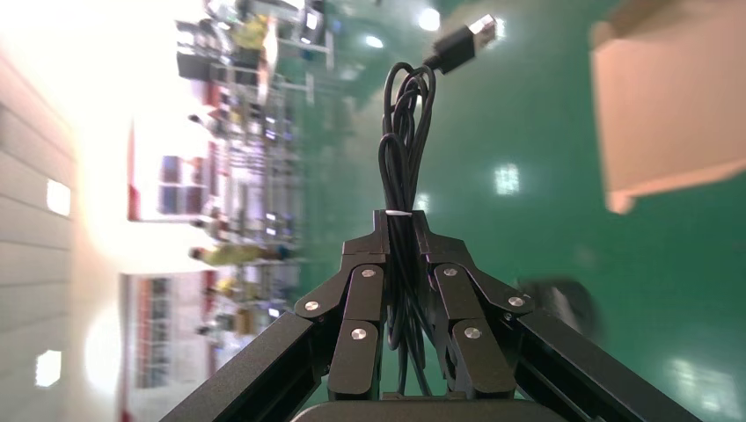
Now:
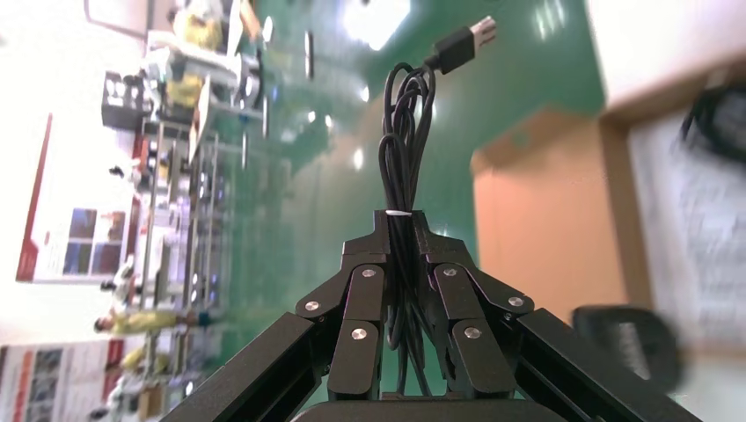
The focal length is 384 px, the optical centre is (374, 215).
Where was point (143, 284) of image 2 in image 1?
[228, 222]
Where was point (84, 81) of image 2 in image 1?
[158, 33]
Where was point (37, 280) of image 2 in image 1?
[143, 219]
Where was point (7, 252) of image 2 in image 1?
[117, 196]
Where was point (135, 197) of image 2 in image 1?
[213, 142]
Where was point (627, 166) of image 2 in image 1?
out of view
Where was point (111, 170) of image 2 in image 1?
[190, 118]
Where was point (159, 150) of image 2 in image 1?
[230, 96]
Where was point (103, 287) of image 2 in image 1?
[195, 224]
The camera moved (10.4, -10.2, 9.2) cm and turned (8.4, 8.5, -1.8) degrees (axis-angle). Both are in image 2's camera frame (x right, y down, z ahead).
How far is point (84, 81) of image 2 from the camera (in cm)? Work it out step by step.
Same point in image 1: (158, 33)
Lens distortion: small
Corrected for the turn = (158, 33) rotated by (-8.4, -8.5, 1.8) degrees = (98, 76)
Shift in x = 98 − 84 = 14 px
Pixels from centre = 98 − 374 = -276 px
Depth = (focal length × move right − pixels from centre × move ahead) / shift = (384 × 10.4 − (-276) × 9.2) / 14 = (3993.6 − (-2539.2)) / 14 = 6532.8 / 14 = 466.6 cm
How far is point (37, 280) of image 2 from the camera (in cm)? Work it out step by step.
Same point in image 1: (143, 219)
Lens distortion: small
Corrected for the turn = (143, 219) rotated by (-8.4, -8.5, 1.8) degrees = (53, 270)
Shift in x = 53 − 37 = 16 px
Pixels from centre = 53 − 374 = -321 px
Depth = (focal length × move right − pixels from centre × move ahead) / shift = (384 × 10.4 − (-321) × 9.2) / 16 = (3993.6 − (-2953.2)) / 16 = 6946.8 / 16 = 434.2 cm
